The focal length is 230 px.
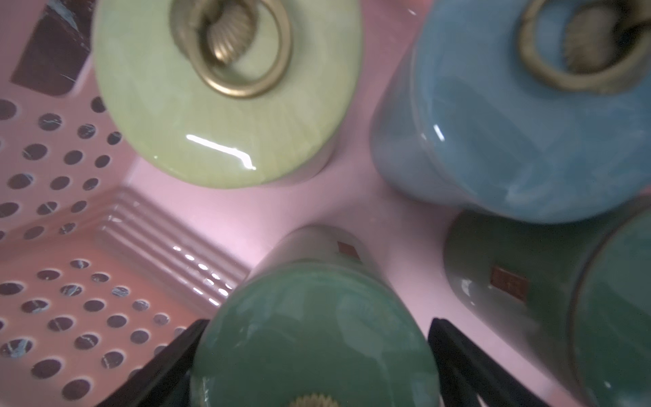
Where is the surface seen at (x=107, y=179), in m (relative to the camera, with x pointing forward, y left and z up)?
(0.144, 0.134, 0.012)

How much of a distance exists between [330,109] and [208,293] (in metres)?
0.151

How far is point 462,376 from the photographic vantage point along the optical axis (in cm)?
7.5

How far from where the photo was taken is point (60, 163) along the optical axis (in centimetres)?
11.7

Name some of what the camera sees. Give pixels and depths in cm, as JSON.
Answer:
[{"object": "pale green canister", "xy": [226, 141], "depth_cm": 6.1}]

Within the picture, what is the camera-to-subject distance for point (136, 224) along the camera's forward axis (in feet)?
0.520

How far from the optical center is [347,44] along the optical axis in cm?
6.3

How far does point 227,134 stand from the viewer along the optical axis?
0.060 meters

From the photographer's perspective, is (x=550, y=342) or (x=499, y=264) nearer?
(x=550, y=342)

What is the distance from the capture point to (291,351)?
6.3cm

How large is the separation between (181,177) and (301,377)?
6.3 cm

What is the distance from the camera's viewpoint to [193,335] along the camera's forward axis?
0.084 m

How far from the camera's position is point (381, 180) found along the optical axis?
150 mm

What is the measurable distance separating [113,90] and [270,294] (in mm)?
70

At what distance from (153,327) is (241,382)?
0.104 m

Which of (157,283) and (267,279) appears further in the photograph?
(157,283)

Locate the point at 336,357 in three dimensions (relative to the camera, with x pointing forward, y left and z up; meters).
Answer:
(0.063, -0.005, -0.040)

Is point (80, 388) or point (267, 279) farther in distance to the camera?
point (80, 388)
